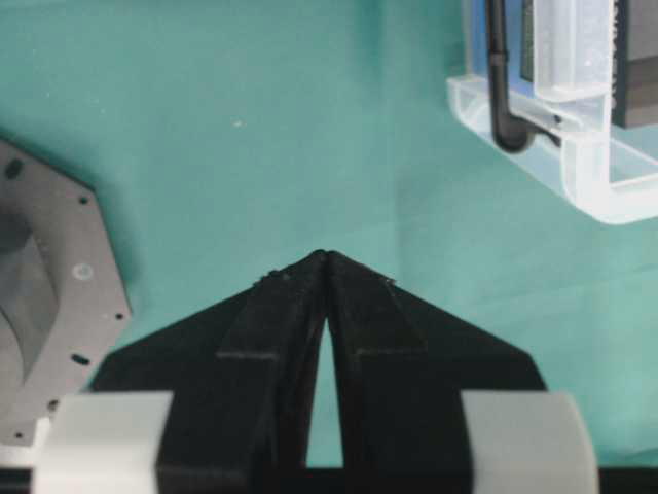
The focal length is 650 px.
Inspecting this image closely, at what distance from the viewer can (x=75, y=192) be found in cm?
38.3

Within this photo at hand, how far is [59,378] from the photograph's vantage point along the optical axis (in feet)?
1.398

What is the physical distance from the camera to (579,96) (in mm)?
254

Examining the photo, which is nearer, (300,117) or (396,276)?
(300,117)

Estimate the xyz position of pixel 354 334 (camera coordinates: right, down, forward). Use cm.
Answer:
(0.6, 1.5, 10.3)

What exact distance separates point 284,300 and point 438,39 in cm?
31.6

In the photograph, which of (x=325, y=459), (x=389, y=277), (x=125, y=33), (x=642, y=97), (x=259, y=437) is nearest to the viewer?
(x=259, y=437)

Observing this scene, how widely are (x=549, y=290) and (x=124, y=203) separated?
0.312 m

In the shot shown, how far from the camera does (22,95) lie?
0.365 meters

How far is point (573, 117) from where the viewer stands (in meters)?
0.257

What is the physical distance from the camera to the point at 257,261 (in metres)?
0.434

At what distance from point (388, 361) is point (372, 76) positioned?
0.328m

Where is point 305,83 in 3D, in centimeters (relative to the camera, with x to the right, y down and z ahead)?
(-0.8, -9.4, 39.2)

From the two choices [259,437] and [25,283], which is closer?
[259,437]

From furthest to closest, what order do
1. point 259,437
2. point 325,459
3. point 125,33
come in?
point 325,459 > point 125,33 > point 259,437

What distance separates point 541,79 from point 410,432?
0.693ft

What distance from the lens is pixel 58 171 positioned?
37.9 centimetres

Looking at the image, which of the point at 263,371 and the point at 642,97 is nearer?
the point at 263,371

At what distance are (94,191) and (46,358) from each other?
11.5 cm

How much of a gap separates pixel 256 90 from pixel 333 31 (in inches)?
2.23

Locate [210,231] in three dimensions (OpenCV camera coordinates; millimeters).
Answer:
(-69, -7, 418)

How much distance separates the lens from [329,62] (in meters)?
0.389

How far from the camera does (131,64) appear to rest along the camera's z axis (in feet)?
1.212
